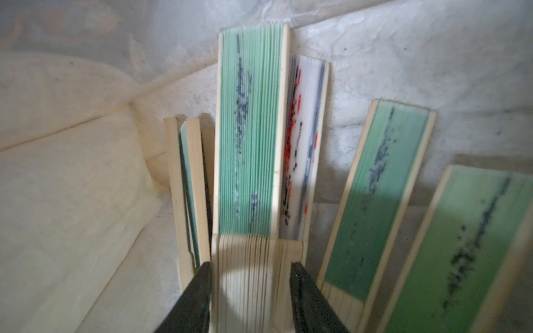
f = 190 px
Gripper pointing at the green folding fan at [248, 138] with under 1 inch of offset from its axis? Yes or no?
No.
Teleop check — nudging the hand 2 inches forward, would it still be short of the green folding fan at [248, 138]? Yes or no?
No.
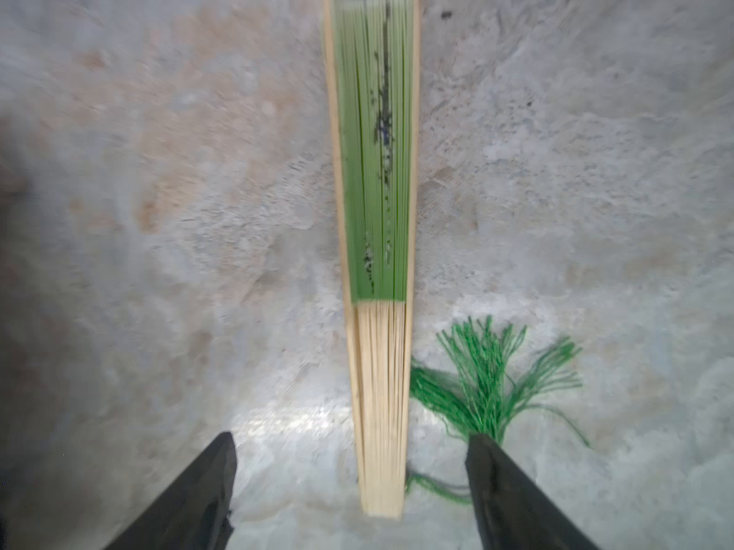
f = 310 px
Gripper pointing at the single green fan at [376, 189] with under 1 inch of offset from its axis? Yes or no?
No.
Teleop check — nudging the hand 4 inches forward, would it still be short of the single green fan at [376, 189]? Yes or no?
No.
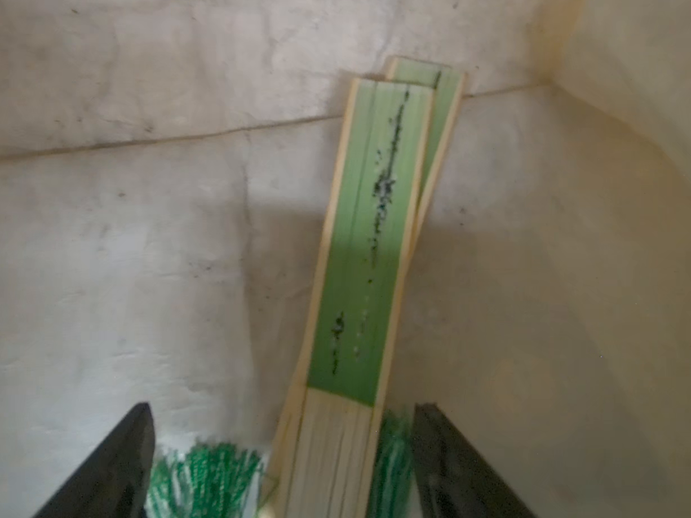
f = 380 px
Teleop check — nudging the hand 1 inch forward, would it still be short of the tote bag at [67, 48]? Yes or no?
Yes.
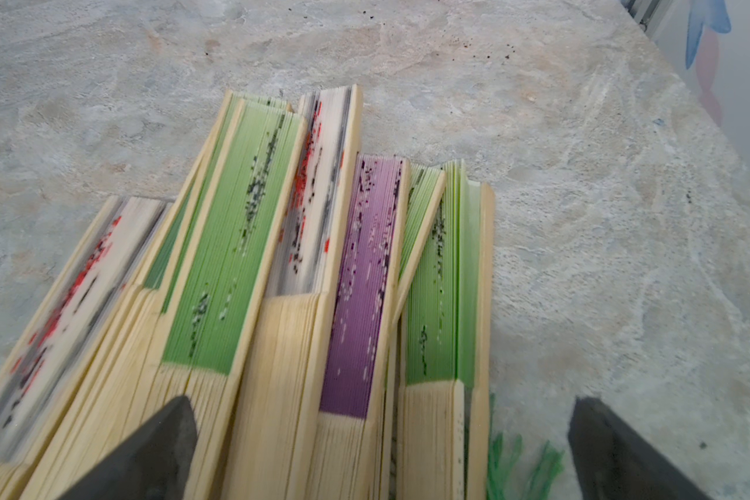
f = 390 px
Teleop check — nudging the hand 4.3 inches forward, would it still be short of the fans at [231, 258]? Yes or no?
No.
